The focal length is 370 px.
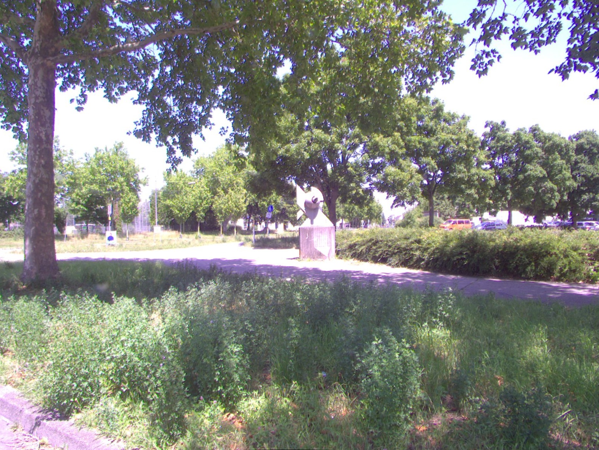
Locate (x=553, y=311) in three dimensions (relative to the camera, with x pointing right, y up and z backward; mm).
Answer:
(3869, -1272, -5732)

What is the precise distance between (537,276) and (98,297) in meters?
10.4

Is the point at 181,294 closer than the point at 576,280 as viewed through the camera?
Yes

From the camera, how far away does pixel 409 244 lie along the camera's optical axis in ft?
41.6

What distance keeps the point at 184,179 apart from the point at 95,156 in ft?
45.0

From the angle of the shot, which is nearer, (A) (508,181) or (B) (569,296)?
(B) (569,296)

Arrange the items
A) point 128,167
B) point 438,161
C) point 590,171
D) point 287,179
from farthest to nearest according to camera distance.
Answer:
point 128,167, point 590,171, point 438,161, point 287,179

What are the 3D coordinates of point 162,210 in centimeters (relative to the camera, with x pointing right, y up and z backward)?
(-2689, 265, -7127)

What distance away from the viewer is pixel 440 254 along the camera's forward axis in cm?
1135

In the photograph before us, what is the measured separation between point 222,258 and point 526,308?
1449 centimetres

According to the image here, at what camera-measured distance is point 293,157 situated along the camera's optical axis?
21.5 m

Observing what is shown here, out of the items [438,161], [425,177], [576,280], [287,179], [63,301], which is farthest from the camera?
[425,177]

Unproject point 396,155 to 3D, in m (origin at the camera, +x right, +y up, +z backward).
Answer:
(5.85, 4.02, -22.53)

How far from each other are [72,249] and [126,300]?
1940cm

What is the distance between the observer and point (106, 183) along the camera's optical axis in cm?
5340

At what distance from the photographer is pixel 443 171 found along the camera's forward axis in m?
28.0

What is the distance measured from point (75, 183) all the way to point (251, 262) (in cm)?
4410

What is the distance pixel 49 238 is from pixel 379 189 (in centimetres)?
1905

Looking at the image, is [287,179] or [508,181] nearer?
[287,179]

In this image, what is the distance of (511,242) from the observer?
10310mm

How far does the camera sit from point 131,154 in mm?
55989

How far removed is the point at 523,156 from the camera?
2984 cm

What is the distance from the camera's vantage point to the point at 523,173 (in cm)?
2994
